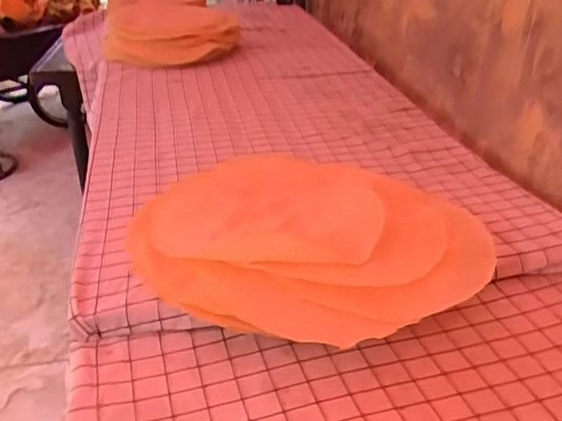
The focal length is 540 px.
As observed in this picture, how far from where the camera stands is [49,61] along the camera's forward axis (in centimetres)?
175.7

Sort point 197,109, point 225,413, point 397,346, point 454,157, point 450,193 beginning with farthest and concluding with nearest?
1. point 197,109
2. point 454,157
3. point 450,193
4. point 397,346
5. point 225,413

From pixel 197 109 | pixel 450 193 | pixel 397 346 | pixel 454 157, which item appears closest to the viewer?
pixel 397 346

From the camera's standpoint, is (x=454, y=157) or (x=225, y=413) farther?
(x=454, y=157)

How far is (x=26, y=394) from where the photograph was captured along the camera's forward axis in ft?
5.087

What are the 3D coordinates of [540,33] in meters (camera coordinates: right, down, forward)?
(0.489, -0.334, 1.026)

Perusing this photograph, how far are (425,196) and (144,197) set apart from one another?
51.6cm

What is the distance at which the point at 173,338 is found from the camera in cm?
73.1

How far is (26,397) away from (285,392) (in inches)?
46.55

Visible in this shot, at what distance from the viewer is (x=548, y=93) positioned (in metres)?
1.034

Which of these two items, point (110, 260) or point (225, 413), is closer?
point (225, 413)

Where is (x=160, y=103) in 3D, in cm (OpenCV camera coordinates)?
(-31.3, -27.8, 140.6)

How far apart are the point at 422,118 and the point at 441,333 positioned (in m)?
0.702

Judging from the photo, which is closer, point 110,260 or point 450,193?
point 110,260

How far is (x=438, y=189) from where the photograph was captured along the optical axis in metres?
1.029

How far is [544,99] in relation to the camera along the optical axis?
41.07 inches

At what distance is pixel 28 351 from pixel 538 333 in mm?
1494

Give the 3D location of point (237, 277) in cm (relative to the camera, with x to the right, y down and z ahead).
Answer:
(-5.7, 8.9, 71.9)

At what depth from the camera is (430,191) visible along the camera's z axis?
1.026 meters

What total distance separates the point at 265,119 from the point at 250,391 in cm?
79.2

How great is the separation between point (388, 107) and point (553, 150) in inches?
16.69

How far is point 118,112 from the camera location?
4.093 feet

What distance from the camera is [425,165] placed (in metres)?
1.090
